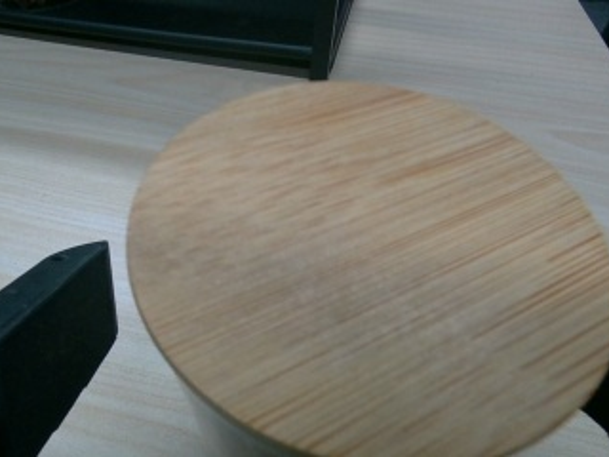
From where this photo was taken, how far away is the lid at (368, 267)? No need to be exact. Write numbers in words.

five centimetres

Kindly provide the distance between the spot at (265, 179) and the lid at (368, 267). No need to be exact. Write numbers in words.

two centimetres

The spot at (31, 117) — depth? No need to be exact. Write numbers in words.

twenty-one centimetres

